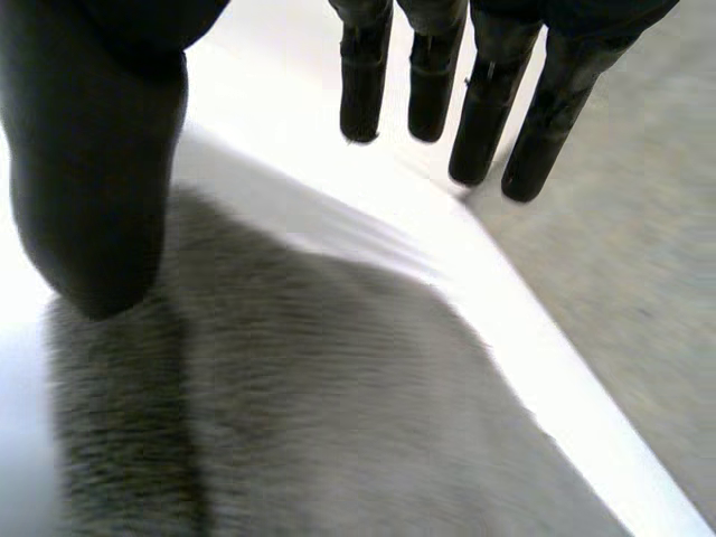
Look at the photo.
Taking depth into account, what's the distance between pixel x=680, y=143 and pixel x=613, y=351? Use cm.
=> 29.7cm.
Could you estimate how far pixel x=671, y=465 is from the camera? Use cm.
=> 50.8cm.
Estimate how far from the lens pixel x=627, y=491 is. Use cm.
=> 39.1cm.
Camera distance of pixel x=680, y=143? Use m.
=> 0.593m.
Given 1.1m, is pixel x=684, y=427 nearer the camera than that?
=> Yes.
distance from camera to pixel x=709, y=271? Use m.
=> 0.532m.
